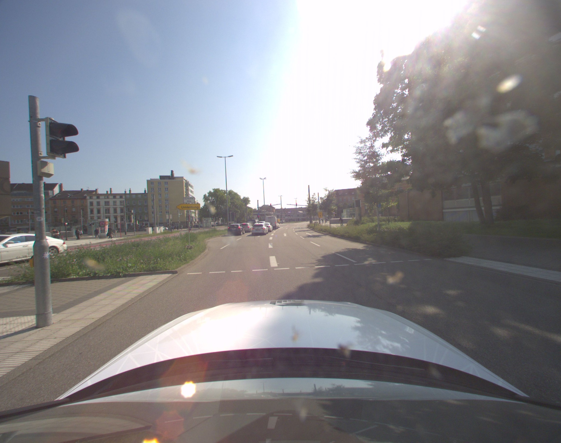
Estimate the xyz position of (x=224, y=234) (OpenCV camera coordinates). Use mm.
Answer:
(-7517, 1785, 26397)

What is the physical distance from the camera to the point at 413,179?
17.6 metres

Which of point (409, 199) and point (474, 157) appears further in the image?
point (409, 199)

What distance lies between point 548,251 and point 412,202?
2641 centimetres

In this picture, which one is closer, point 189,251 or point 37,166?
point 37,166

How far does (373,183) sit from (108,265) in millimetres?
13095

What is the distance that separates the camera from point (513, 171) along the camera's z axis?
1012 cm

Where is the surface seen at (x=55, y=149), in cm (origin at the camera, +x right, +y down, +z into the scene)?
(-357, -108, 327)

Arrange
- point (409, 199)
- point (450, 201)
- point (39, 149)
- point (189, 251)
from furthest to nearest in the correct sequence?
point (409, 199) → point (450, 201) → point (189, 251) → point (39, 149)

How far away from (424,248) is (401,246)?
5.57 ft

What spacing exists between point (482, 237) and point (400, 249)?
5563 millimetres

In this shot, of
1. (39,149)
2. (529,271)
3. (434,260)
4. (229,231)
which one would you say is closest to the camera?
(39,149)

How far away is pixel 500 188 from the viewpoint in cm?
2242

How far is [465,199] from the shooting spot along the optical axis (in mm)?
25441

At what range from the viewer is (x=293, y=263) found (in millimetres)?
7547

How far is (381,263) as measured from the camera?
7235 millimetres

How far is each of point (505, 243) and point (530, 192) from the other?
710 inches

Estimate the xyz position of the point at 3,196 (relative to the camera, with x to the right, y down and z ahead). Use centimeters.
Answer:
(-2437, -202, 1819)

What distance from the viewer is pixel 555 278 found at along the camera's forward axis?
4.88m

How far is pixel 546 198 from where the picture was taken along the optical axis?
1935 centimetres

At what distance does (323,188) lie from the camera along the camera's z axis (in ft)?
81.4

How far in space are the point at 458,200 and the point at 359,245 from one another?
22223 millimetres

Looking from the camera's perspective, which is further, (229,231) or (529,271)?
(229,231)
